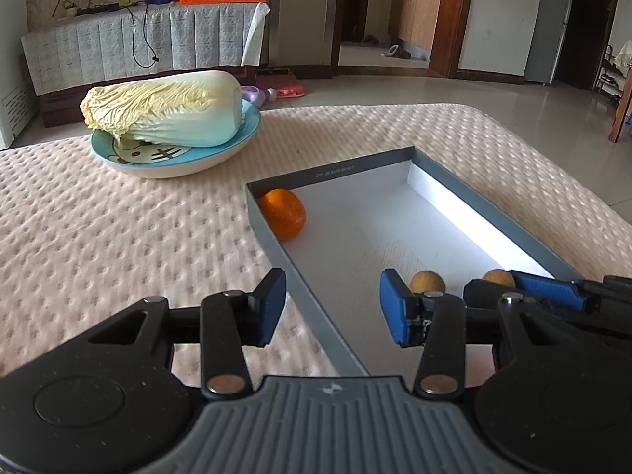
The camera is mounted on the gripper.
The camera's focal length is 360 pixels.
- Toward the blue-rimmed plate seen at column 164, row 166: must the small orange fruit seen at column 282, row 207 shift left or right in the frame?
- left
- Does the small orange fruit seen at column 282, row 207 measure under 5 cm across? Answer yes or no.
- yes
